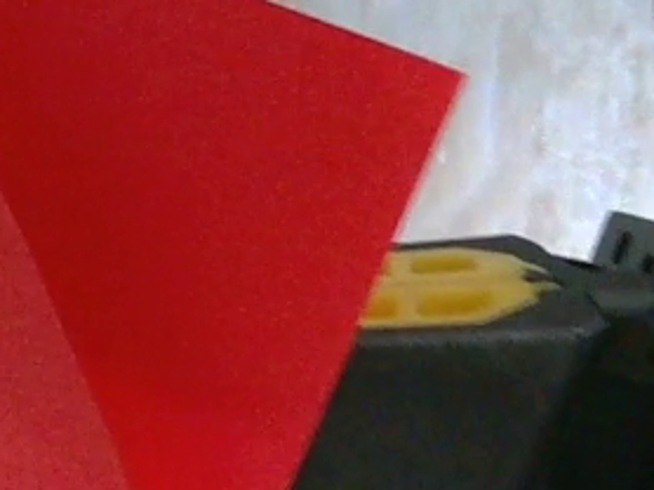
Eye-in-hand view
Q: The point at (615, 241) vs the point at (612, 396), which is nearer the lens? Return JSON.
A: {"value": "point at (612, 396)"}
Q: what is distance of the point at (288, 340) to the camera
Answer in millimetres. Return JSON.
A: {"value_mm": 109}
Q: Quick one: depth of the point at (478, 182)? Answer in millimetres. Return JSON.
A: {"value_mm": 303}
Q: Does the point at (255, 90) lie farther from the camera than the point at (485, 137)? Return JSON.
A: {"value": false}
